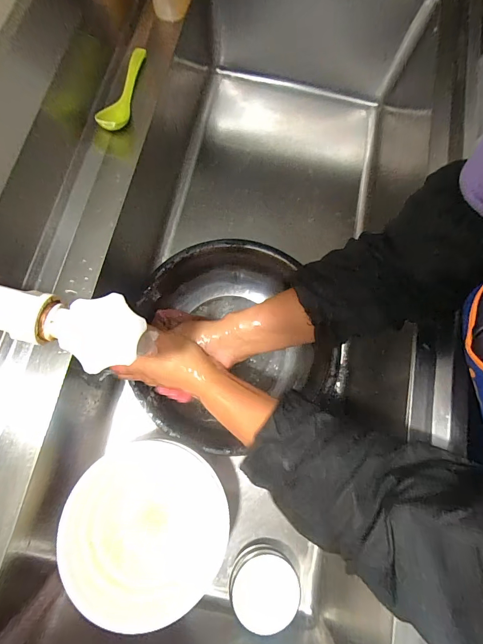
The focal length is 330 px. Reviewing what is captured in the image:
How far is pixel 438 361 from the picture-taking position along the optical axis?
421 millimetres

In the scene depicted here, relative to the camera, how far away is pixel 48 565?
0.535 m

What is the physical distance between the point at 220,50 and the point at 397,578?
1.086m

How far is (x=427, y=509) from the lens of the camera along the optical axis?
0.219 meters

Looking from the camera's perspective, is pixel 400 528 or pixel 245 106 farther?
pixel 245 106

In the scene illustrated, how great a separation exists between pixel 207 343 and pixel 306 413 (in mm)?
135

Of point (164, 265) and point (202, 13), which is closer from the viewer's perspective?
point (164, 265)

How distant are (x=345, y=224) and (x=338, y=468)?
58.4 cm

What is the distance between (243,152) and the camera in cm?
83.5

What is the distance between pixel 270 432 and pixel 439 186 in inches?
10.75

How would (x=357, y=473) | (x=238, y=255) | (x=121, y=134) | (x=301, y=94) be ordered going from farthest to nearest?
(x=301, y=94) → (x=238, y=255) → (x=121, y=134) → (x=357, y=473)

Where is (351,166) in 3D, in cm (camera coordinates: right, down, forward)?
(28.8, -41.1, 86.5)

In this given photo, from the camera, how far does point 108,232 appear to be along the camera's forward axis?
16.71 inches

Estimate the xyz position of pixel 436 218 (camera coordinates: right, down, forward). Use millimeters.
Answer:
(179, -96, 304)

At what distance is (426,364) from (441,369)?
0.017 m

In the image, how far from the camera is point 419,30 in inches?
24.80

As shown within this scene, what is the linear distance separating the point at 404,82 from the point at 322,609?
1.061 m

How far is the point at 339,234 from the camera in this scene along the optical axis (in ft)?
2.360

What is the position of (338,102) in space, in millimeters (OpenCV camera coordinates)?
(236, -539, 801)

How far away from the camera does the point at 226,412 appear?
331 millimetres

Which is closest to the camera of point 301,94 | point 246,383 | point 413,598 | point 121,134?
point 413,598

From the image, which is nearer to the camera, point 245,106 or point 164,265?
point 164,265

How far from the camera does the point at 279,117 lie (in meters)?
0.779
